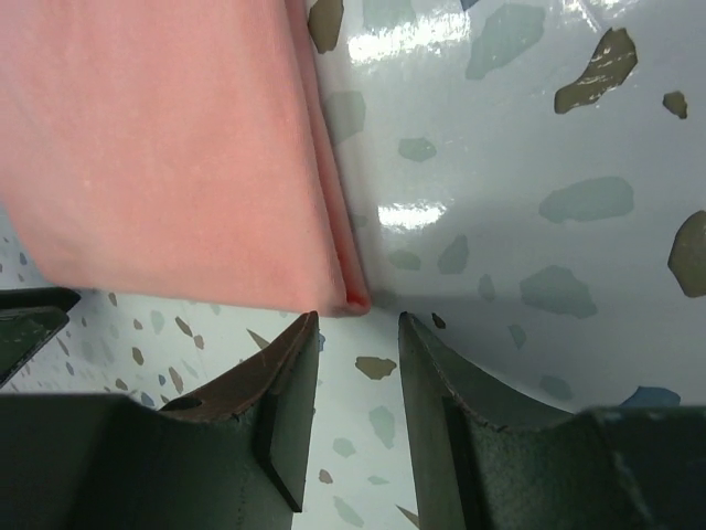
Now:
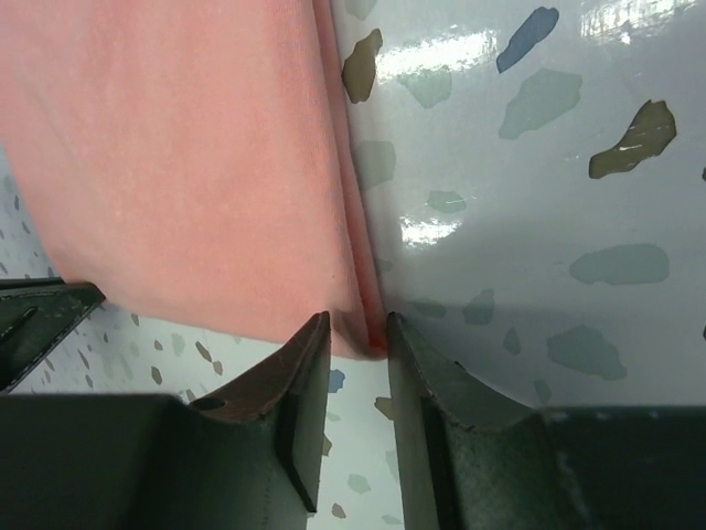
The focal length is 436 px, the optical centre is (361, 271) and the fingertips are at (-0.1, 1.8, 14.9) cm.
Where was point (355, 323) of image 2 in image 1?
[332, 280]
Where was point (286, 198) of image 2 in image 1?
[257, 153]
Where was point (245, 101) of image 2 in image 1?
[211, 56]
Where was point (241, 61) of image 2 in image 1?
[205, 14]
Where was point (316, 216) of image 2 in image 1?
[288, 173]
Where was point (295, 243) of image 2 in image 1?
[268, 203]
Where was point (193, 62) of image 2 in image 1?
[156, 17]
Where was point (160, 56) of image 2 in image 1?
[121, 16]
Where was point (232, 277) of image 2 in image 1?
[207, 244]
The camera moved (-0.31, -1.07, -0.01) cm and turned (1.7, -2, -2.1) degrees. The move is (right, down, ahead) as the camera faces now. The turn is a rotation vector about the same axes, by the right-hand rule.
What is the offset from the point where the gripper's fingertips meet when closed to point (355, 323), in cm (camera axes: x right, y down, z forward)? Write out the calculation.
Same point in image 1: (332, 280)
Lens distortion: small
With the camera's turn undone = (332, 280) rotated by (-1.7, 2, 2.1) degrees = (347, 292)
Disparity in y = 292 - 323 = -31 px
Pixels from centre = 292 - 271 = 21 px
Depth = (focal length · move down - pixels from centre · move ahead) / disparity = (436 · (-1.07) - 21 · (-0.01)) / (-31) = (-466.52 - (-0.21)) / (-31) = -466.31 / (-31) = 15.0 cm
Right of the camera = (x - centre x) · depth / focal length = (355 - 361) · 15.0 / 436 = -0.2 cm
Down from the camera = (y - centre y) · depth / focal length = (323 - 271) · 15.0 / 436 = 1.8 cm
From the fingertips = (right, down, depth) - fingertips = (-0.2, 1.8, 15.0) - (-0.1, 1.8, 14.9) = (-0.1, 0.0, 0.1) cm
If I closed now, would that point be between the fingertips? yes
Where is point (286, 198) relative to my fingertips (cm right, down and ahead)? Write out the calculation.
Same point in image 1: (257, 153)
Lens distortion: small
With the camera's turn undone = (257, 153) rotated by (-1.7, 2, 2.1) degrees = (278, 164)
Disparity in y = 164 - 198 = -34 px
Pixels from centre = 164 - 271 = -107 px
Depth = (focal length · move down - pixels from centre · move ahead) / disparity = (436 · (-1.07) - (-107) · (-0.01)) / (-34) = (-466.52 - 1.07) / (-34) = -467.59 / (-34) = 13.8 cm
Right of the camera = (x - centre x) · depth / focal length = (286 - 361) · 13.8 / 436 = -2.4 cm
Down from the camera = (y - centre y) · depth / focal length = (198 - 271) · 13.8 / 436 = -2.3 cm
From the fingertips = (right, down, depth) - fingertips = (-2.4, -2.3, 13.8) - (-0.1, 1.8, 14.9) = (-2.3, -4.1, -1.1) cm
If I closed now, would that point be between the fingertips? no
